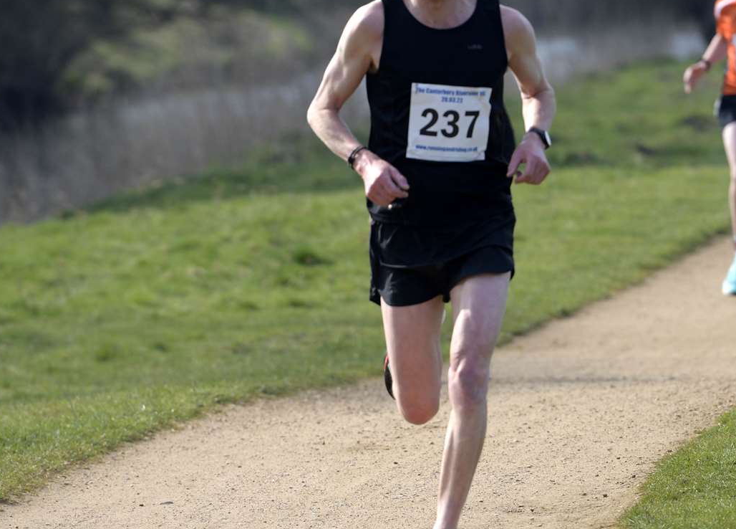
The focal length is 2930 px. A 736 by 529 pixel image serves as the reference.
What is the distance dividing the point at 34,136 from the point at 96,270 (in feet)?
85.4

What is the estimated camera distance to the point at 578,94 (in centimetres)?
5379

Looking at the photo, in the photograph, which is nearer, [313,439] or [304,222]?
[313,439]

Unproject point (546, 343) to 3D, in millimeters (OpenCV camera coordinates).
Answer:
(1287, 570, 21166)

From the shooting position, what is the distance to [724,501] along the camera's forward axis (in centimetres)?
1155

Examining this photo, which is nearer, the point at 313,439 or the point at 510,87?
the point at 313,439

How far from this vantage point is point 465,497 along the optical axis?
33.6 ft

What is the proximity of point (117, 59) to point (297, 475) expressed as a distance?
206 ft

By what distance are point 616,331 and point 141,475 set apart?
7717 millimetres

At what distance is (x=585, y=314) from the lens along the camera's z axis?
23297 mm

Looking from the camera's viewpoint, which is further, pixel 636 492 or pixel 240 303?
pixel 240 303

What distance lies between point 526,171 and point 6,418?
24.6 feet

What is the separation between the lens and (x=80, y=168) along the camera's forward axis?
44.4 meters

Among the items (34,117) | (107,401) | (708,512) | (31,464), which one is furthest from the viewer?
(34,117)

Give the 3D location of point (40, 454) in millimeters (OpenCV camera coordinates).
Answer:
(-1699, 983, 15199)

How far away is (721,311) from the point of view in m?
22.3

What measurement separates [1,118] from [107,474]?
1813 inches

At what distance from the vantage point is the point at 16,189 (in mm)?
43208

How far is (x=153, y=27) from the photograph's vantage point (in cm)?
6690

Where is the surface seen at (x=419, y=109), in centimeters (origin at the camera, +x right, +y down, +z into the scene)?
(18, -55, 1037)

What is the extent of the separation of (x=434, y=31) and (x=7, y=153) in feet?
136

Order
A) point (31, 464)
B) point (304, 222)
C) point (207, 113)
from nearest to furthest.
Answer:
point (31, 464) < point (304, 222) < point (207, 113)

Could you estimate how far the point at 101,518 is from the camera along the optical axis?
42.6 feet
